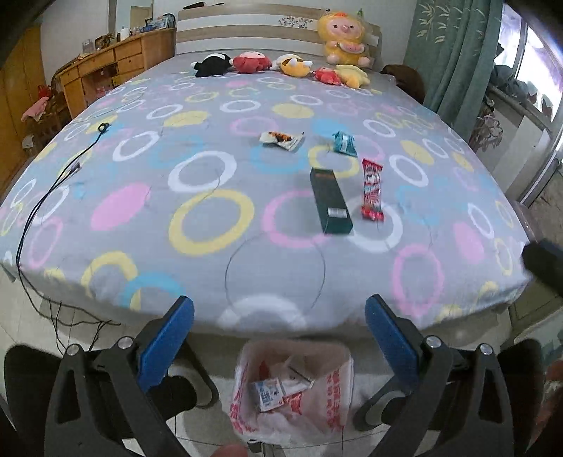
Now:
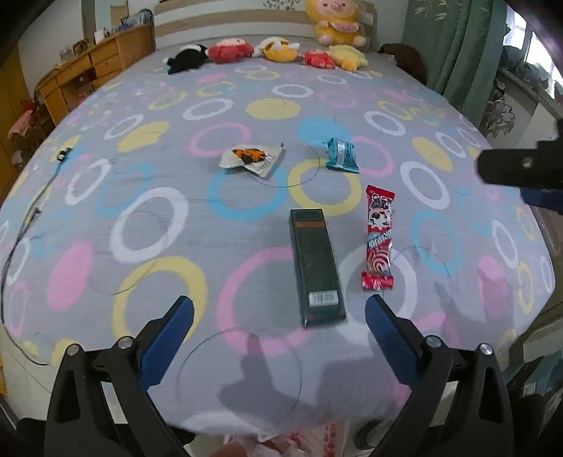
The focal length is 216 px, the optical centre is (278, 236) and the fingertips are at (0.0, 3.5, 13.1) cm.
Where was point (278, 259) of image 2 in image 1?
[304, 196]
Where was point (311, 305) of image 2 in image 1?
[329, 215]
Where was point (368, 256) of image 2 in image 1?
[365, 198]
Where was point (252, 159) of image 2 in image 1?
[282, 139]
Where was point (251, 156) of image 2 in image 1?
[281, 137]
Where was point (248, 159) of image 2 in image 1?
[280, 138]
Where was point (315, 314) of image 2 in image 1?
[331, 226]
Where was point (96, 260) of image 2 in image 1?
[153, 193]
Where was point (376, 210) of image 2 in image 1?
[369, 172]
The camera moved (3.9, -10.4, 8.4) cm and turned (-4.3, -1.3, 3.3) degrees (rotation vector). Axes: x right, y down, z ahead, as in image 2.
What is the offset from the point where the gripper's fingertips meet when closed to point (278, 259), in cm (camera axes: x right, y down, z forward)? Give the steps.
Match in image 1: (304, 196)
Lens distortion: small
Corrected for the turn = (304, 196) rotated by (4.3, 1.3, -3.3) degrees = (307, 177)
Disparity in y = 177 − 259 = -82 px
Pixels from centre = 177 − 236 = -59 px
Depth = (focal length × move down − pixels from centre × move ahead) / disparity = (216 × (-10.4) − (-59) × 8.4) / (-82) = (-2246.4 − (-495.6)) / (-82) = -1750.8 / (-82) = 21.4 cm
Right of the camera = (x − centre x) × depth / focal length = (278 − 278) × 21.4 / 216 = 0.0 cm
Down from the camera = (y − centre y) × depth / focal length = (259 − 236) × 21.4 / 216 = 2.3 cm
From the fingertips = (right, down, depth) − fingertips = (0.0, 2.3, 21.4) − (0.0, 3.5, 13.1) = (0.0, -1.2, 8.3) cm
Between the fingers? no
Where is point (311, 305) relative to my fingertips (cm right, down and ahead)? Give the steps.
Match in image 1: (329, 215)
Lens distortion: small
Corrected for the turn = (329, 215) rotated by (4.3, 1.3, -3.3) degrees = (333, 195)
Disparity in y = 195 − 305 = -110 px
Pixels from centre = 195 − 236 = -41 px
Depth = (focal length × move down − pixels from centre × move ahead) / disparity = (216 × (-10.4) − (-41) × 8.4) / (-110) = (-2246.4 − (-344.4)) / (-110) = -1902 / (-110) = 17.3 cm
Right of the camera ≈ 2.7 cm
Down from the camera ≈ 5.8 cm
From the fingertips = (right, down, depth) − fingertips = (2.7, 5.8, 17.3) − (0.0, 3.5, 13.1) = (2.7, 2.3, 4.2) cm
Between the fingers? no
